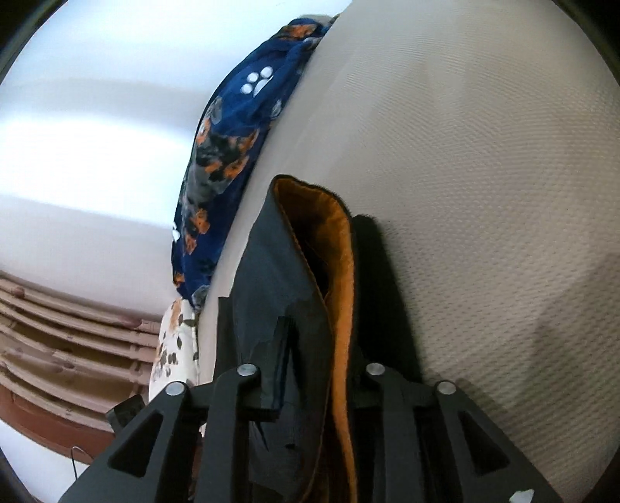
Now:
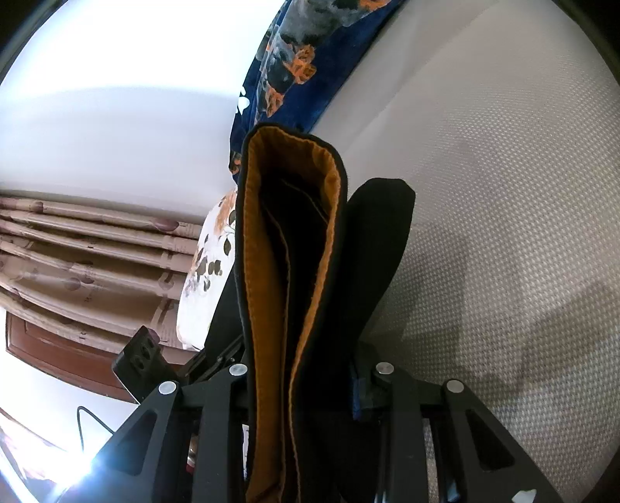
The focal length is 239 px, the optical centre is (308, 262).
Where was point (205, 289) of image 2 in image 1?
[168, 375]
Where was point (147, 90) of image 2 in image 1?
[106, 218]
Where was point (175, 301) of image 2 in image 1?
[145, 386]
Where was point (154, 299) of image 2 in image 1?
[128, 385]
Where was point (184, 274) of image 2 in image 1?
[150, 363]
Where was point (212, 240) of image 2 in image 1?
[168, 336]
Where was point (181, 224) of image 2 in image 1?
[143, 321]
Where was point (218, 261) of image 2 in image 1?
[174, 354]
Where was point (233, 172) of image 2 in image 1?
[177, 286]
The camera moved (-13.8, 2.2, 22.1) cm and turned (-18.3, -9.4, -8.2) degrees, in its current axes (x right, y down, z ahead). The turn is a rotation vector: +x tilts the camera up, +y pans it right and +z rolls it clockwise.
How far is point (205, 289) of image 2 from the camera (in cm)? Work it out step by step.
Match in image 1: (168, 375)
Lens distortion: too large to triangulate
Depth by eye ≈ 75.3 cm
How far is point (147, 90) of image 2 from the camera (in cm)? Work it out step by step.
Match in image 1: (106, 218)
Lens distortion: too large to triangulate
Depth by eye ≈ 42.2 cm
